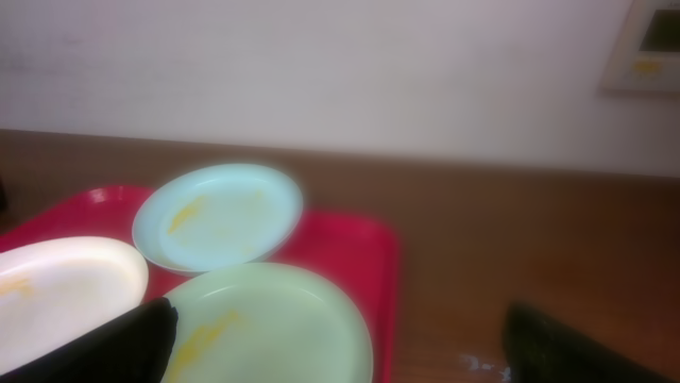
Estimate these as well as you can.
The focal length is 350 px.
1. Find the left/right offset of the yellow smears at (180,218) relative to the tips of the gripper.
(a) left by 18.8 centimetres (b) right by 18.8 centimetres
(a)
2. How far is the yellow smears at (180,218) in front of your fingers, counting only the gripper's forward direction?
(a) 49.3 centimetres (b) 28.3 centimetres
(b)
